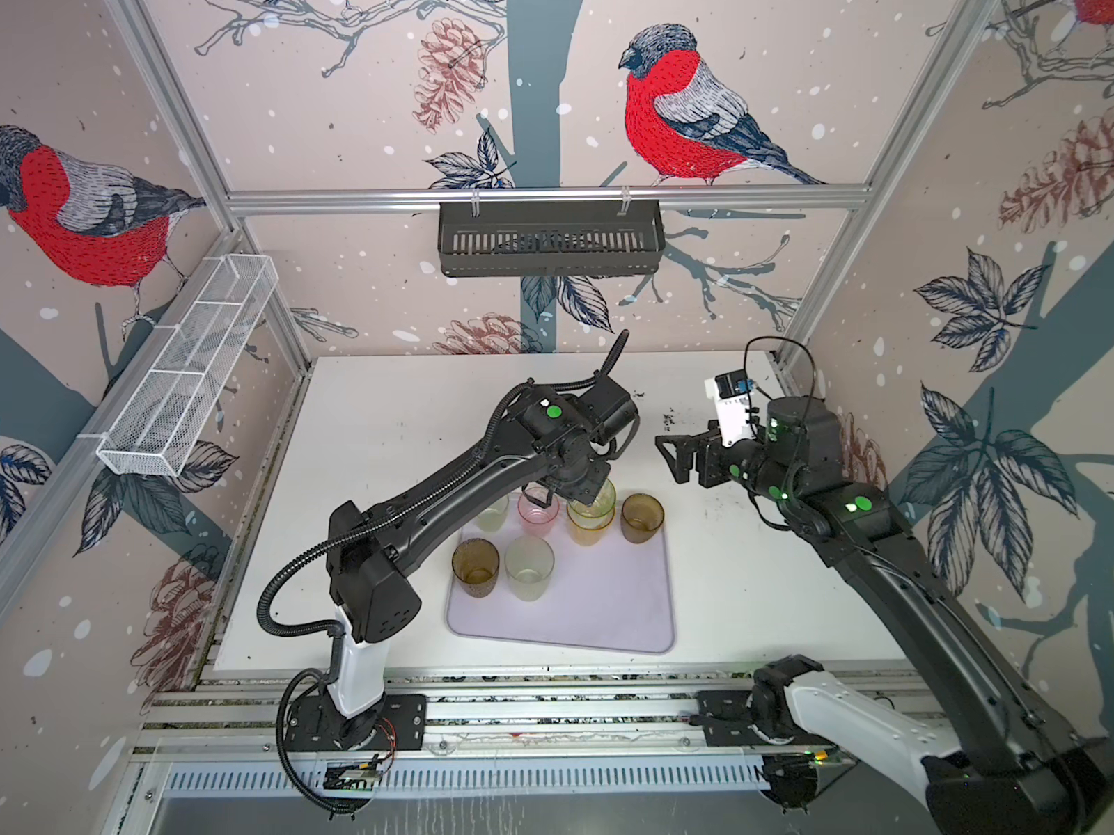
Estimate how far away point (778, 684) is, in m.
0.64
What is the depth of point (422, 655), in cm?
81.6
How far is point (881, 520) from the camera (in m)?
0.49
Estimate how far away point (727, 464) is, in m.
0.64
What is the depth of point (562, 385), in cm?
60.0
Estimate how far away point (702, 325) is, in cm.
121.2
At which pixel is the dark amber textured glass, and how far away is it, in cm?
(642, 515), 91.8 cm
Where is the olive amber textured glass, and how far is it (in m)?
(476, 566), 0.875 m
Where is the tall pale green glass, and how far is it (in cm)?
(528, 558), 81.4 cm
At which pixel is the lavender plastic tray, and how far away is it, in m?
(611, 594), 0.865 m
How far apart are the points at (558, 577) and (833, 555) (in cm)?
48.5
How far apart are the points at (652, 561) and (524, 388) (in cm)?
51.0
